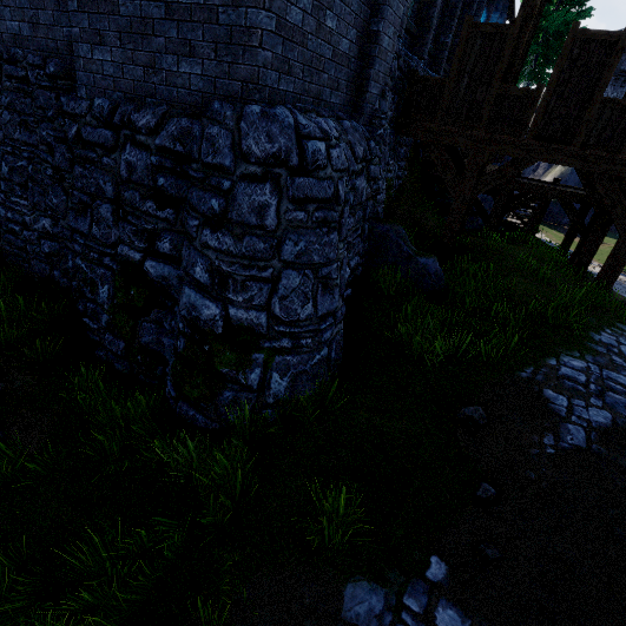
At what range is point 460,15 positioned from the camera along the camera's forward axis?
15678 millimetres

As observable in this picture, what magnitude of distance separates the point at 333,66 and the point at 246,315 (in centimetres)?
445

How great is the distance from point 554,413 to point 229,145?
5.78 meters

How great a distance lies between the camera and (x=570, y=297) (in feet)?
27.6

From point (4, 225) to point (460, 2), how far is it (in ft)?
51.6

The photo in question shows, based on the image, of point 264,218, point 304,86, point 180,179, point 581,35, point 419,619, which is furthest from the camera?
point 581,35

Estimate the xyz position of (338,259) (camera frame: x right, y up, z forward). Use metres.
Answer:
(0.36, 0.78, 5.59)

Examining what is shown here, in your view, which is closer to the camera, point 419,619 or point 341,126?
point 419,619

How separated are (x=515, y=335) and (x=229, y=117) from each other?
5353 mm

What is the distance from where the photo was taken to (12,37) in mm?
6471

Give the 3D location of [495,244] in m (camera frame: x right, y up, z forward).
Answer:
(5.40, 2.03, 11.55)

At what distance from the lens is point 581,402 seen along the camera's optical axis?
570 cm

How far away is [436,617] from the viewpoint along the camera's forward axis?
3687 mm

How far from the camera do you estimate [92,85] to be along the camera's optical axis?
234 inches

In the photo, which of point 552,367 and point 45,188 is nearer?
point 552,367

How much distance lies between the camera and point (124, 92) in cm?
573

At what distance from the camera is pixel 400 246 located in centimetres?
824

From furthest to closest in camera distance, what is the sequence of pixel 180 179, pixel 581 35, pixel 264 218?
1. pixel 581 35
2. pixel 180 179
3. pixel 264 218

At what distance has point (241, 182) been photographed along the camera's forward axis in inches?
185

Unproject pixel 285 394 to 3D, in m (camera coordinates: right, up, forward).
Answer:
(-0.39, -1.13, 5.21)

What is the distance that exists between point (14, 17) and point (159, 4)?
343 centimetres

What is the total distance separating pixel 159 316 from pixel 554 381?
6321 mm

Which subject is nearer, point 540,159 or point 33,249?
point 33,249
